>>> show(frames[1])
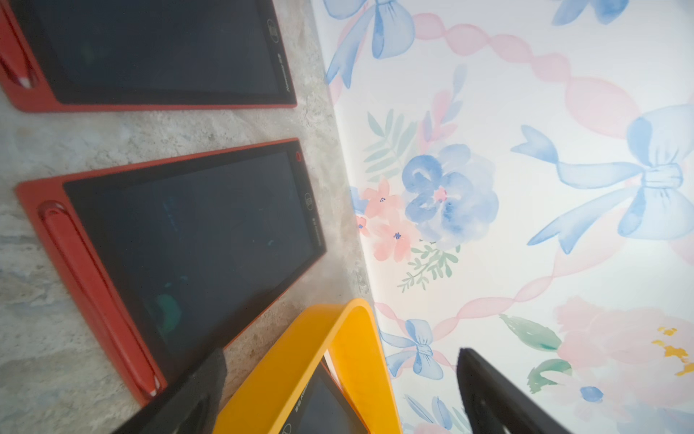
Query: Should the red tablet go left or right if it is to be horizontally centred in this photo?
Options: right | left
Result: right
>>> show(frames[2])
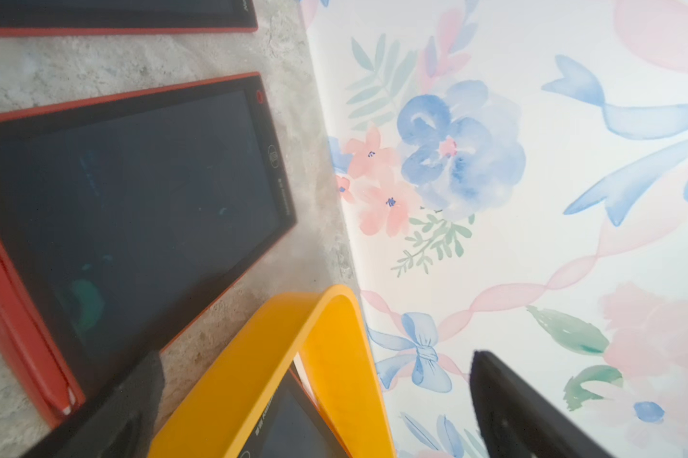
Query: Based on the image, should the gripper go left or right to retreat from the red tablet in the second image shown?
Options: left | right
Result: right
